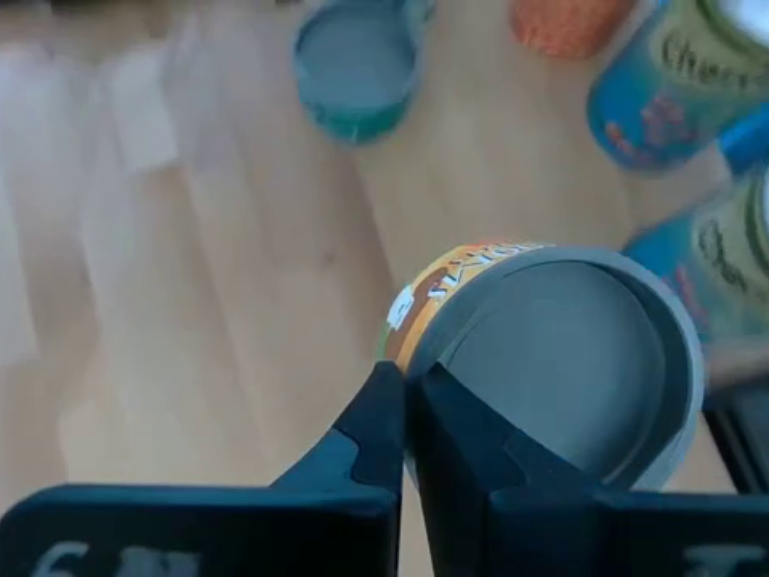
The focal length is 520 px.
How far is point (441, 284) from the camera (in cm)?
11.1
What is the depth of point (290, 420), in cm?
39.1
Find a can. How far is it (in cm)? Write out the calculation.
Position in the image: (551, 322)
Edges: (425, 270), (695, 413)
Size in the image = √((695 - 425)² + (413 - 270)²) = 306 px
Actual size ≈ 7.1 cm
Depth = focal length · actual size / size in the image = 520 · 7.1 / 306 = 12.1 cm
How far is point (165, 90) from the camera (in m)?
0.444
